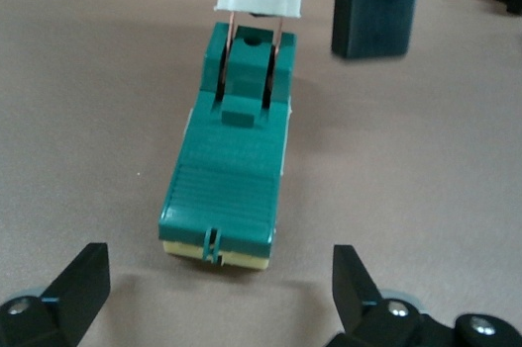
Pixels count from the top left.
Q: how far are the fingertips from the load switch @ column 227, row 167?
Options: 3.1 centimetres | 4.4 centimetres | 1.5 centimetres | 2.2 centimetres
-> 4.4 centimetres
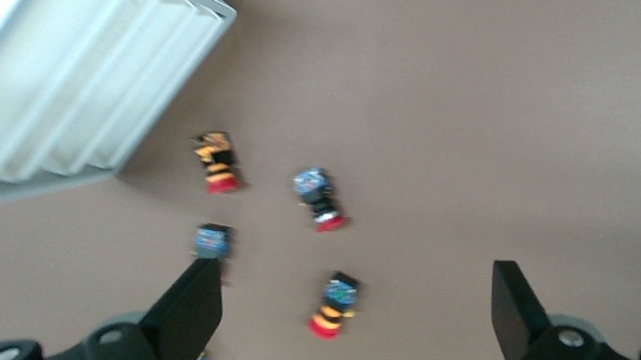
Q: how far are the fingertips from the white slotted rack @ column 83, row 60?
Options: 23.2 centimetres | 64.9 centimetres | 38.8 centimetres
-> 38.8 centimetres
